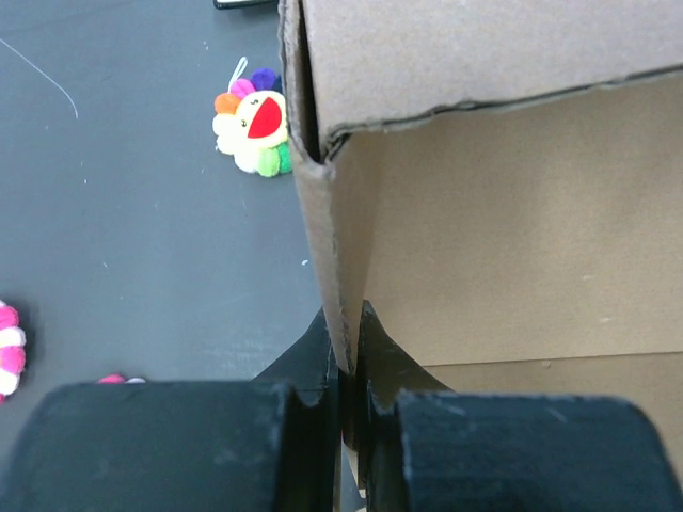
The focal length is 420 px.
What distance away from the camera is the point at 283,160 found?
267mm

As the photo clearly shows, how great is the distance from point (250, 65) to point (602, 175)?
0.807ft

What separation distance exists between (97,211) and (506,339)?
28.4cm

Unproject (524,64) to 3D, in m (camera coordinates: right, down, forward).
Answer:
(0.026, -0.028, 0.061)

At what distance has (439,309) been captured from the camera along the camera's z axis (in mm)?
195

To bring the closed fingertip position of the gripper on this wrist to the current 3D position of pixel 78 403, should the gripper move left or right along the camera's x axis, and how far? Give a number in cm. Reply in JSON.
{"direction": "left", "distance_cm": 2.3}

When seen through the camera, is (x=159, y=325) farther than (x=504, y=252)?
Yes

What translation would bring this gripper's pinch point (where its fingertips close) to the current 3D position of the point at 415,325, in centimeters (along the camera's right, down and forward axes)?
(3.2, 1.4, 5.3)

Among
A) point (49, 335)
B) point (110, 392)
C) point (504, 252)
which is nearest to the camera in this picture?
point (110, 392)

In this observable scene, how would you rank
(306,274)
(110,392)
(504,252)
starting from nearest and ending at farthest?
1. (110,392)
2. (504,252)
3. (306,274)

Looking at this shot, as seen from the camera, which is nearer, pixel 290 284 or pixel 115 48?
pixel 290 284

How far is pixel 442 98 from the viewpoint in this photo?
0.197 ft

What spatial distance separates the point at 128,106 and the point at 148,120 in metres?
0.023

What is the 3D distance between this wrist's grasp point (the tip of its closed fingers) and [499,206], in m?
0.068

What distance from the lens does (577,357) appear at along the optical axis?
0.716 ft

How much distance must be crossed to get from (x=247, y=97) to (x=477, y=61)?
236 millimetres

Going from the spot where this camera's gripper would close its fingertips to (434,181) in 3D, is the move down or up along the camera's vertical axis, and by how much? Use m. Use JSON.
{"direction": "up", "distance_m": 0.046}

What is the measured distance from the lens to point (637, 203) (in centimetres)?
15.4

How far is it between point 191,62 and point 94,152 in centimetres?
9.9

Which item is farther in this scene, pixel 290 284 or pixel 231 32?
pixel 231 32

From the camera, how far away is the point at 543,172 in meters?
0.146

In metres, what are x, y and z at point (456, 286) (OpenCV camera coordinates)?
(0.048, 0.013, 0.184)

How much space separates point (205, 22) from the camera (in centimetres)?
31.5

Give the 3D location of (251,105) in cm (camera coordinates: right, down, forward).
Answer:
(-6.2, -9.8, 26.8)

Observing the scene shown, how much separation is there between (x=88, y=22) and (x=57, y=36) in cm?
2.9

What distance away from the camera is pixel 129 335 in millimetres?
272

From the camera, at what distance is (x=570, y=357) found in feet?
0.717
